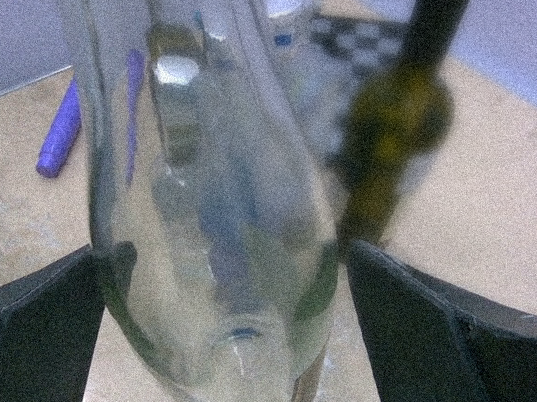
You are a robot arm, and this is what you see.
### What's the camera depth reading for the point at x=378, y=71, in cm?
29.5

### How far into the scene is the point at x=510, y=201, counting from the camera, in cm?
49.1

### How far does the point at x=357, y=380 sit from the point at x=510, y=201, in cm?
28.5

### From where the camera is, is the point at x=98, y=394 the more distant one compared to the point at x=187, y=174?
Yes

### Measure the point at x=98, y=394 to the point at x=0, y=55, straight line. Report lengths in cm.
54.6

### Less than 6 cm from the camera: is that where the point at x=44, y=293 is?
No

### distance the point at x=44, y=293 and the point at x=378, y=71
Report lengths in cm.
26.5

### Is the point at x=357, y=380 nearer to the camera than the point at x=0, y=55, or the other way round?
point at x=357, y=380

